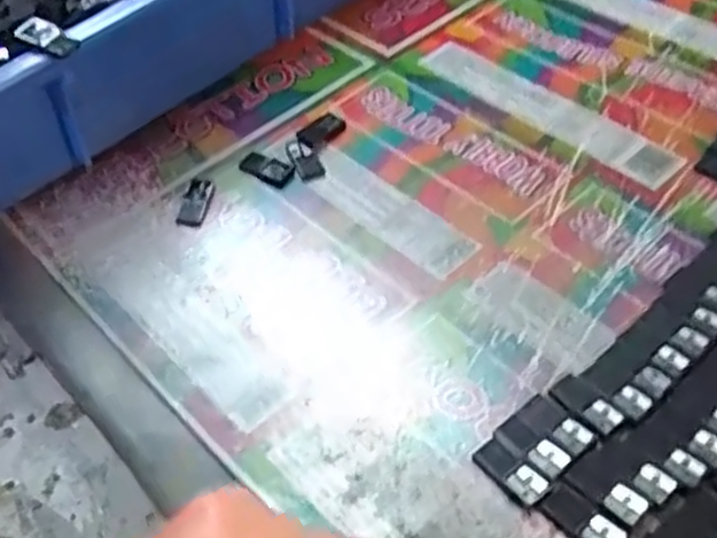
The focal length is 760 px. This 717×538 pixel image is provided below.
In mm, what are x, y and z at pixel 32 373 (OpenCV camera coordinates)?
(-140, 45, 317)

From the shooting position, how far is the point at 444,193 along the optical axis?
0.39 m

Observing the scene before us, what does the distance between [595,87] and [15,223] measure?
32.3cm

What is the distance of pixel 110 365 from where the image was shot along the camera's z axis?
1.044 ft

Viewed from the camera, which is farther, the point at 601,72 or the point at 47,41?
the point at 601,72

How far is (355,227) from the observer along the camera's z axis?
0.37m

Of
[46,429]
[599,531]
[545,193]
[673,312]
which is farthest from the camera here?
[545,193]

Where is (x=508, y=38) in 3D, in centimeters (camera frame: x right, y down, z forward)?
(9.1, -14.0, 47.7)

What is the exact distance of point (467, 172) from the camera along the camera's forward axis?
398 millimetres

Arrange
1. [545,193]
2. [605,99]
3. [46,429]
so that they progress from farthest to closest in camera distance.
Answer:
[605,99] → [545,193] → [46,429]

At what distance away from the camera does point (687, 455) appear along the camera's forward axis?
290 millimetres

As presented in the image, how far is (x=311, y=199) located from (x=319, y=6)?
0.17 m

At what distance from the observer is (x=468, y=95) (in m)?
0.44

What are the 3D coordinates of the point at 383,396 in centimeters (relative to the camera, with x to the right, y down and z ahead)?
(1.0, 5.1, 30.8)

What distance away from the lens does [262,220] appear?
371 millimetres

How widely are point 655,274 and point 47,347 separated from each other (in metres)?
0.27

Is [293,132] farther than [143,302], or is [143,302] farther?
[293,132]

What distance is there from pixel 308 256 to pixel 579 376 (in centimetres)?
12.8

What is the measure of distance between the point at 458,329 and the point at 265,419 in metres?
0.09

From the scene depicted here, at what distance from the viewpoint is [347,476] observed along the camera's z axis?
0.28 m

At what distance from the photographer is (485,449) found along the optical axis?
29.2 centimetres

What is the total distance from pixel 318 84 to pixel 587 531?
0.934 feet

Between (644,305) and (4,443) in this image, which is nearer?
(4,443)
